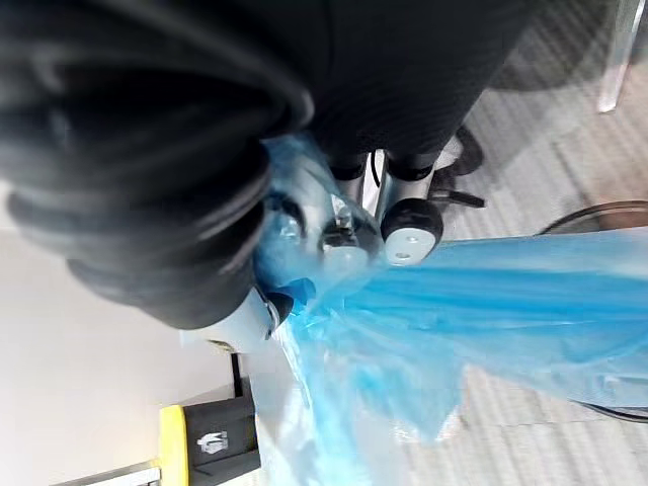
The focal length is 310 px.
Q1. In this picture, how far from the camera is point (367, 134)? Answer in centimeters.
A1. 7.3

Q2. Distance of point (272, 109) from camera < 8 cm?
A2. Yes.

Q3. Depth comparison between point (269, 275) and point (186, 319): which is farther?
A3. point (269, 275)

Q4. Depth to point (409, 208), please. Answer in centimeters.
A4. 10.8

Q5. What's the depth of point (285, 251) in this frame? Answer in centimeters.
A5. 11.1

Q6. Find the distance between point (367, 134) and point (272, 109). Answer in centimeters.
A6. 2.9

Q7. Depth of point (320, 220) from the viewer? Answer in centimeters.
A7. 10.5

